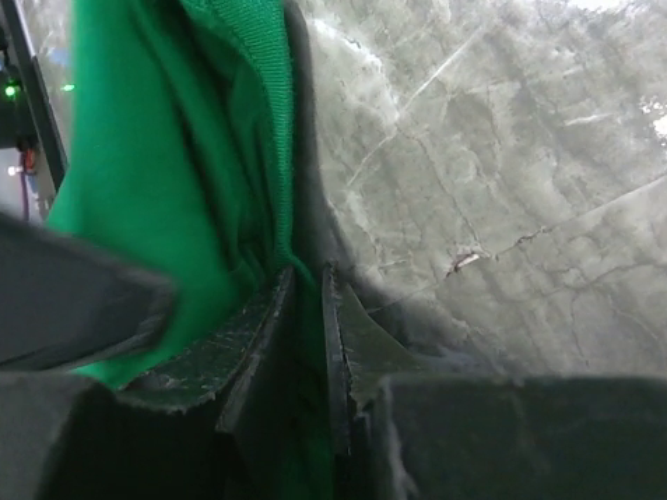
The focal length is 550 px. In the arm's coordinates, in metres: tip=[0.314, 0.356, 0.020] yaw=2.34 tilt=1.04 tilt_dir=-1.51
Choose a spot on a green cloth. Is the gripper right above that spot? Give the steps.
Green cloth: at (179, 183)
Spot straight below the gripper: (309, 280)
Offset right in the image: about -0.027 m
Offset up in the image: about 0.025 m
Image right, in the arm's axes = (cos(yaw), sin(yaw)) = (cos(2.34), sin(2.34)) = (-0.696, 0.718)
Image up, in the arm's axes = (-sin(yaw), cos(yaw)) = (-0.718, -0.696)
Move = offset right * image right + offset up * image up = -0.027 * (-0.696, 0.718) + 0.025 * (-0.718, -0.696) = (0.001, -0.037) m
Goal = tip + move = (0.314, 0.356) + (0.001, -0.037) = (0.315, 0.319) m
Distance to move = sqrt(0.001^2 + (-0.037)^2) = 0.037 m
Lined up (within 0.02 m)? 0.037 >= 0.02, so no
